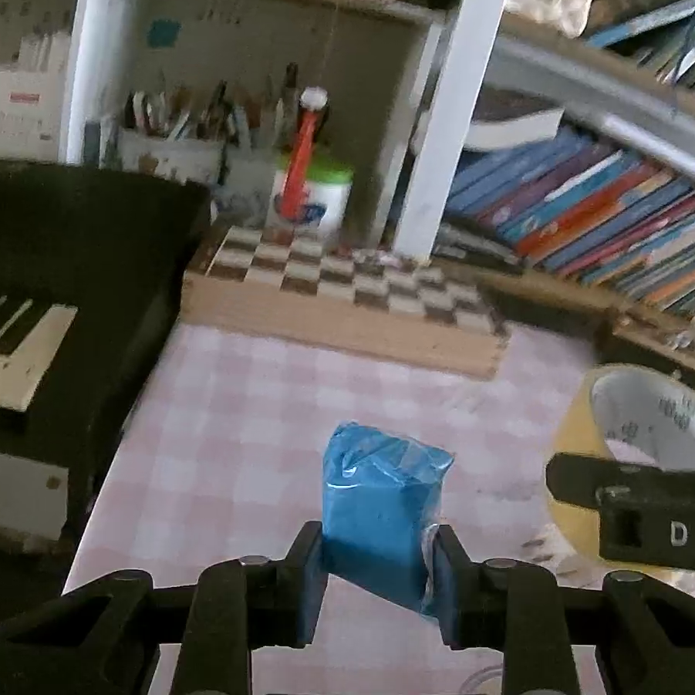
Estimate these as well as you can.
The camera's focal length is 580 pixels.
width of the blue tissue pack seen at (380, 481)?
0.026 m.
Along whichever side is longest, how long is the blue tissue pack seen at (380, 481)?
0.038 m.
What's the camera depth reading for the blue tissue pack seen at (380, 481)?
0.133 m.
